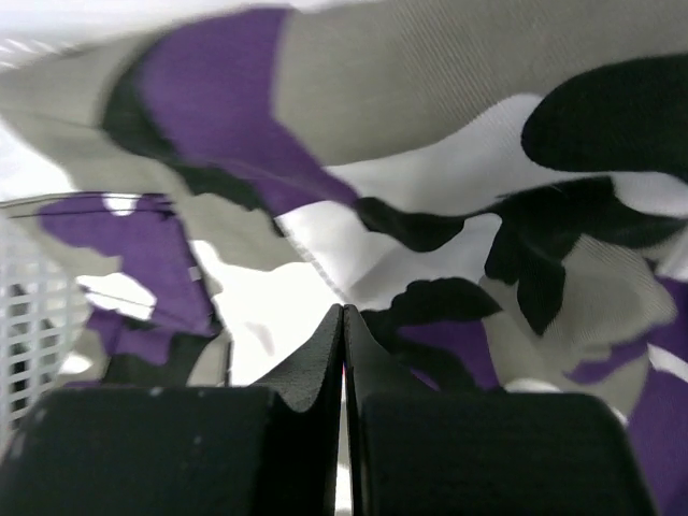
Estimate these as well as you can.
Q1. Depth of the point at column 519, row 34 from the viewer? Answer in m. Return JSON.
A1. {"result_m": 0.065}

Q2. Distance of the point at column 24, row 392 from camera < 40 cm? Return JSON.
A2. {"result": true}

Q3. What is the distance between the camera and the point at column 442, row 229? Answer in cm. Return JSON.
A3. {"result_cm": 12.2}

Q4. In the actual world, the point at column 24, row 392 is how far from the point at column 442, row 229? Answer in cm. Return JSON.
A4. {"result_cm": 22.6}

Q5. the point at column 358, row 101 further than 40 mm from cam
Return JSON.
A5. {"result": true}

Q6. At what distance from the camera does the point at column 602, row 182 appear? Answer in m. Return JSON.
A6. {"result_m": 0.078}

